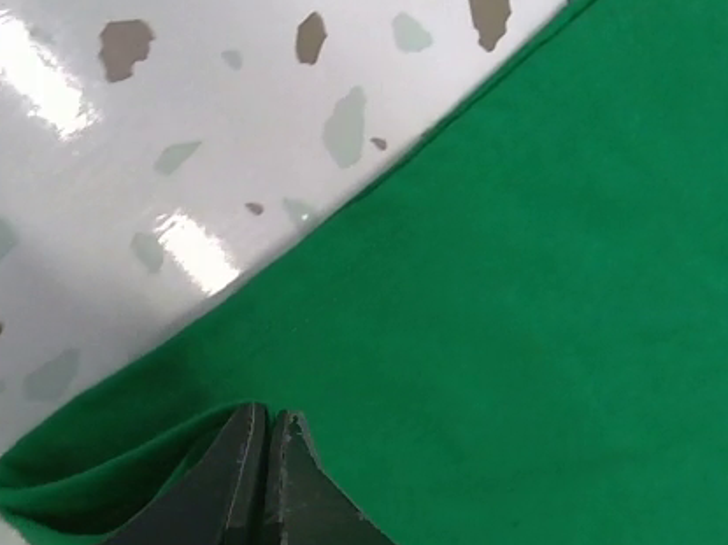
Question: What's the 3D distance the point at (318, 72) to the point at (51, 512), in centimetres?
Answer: approx. 13.9 cm

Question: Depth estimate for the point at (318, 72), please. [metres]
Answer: approx. 0.192 m

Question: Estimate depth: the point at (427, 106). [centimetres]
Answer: approx. 20.7 cm

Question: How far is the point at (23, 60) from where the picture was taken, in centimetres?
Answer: approx. 16.1 cm

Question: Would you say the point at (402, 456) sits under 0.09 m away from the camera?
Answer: no

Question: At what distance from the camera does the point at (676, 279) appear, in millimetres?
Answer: approx. 255 mm

